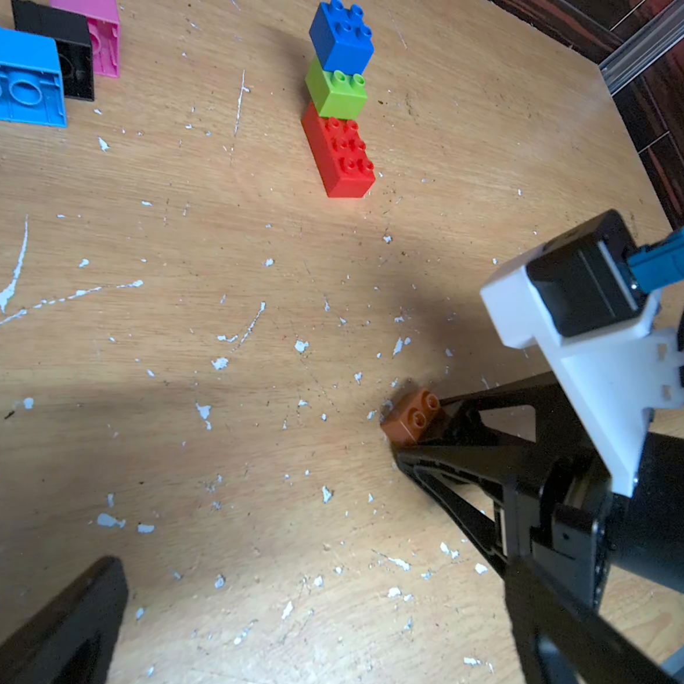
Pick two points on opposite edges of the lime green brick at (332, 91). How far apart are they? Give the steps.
True size ≈ 4.3 cm
Edges: (305, 81), (363, 104)
Size in pixels = sqrt((363 - 305)^2 + (104 - 81)^2) = 62 px
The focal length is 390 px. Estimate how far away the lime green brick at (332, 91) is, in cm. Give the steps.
Distance = focal length * true size / size in pixels = 390 * 4.3 / 62 = 27.0 cm
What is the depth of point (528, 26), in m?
0.564
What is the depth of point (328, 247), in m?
0.265
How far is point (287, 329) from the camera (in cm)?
23.2
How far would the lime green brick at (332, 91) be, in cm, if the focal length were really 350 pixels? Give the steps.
Distance = focal length * true size / size in pixels = 350 * 4.3 / 62 = 24.3 cm
